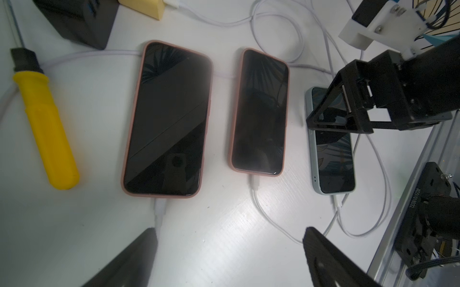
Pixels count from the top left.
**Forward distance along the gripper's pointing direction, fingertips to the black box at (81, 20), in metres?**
0.09 metres

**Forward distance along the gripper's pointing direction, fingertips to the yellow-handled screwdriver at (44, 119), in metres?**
0.06 metres

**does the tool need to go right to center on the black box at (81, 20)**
no

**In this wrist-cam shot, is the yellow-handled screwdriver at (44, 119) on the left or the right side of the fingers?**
left

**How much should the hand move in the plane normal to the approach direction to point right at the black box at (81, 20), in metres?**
left: 0.12 metres; up: 0.11 metres

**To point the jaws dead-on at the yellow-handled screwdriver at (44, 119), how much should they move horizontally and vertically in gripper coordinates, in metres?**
left: 0.15 metres; up: 0.05 metres

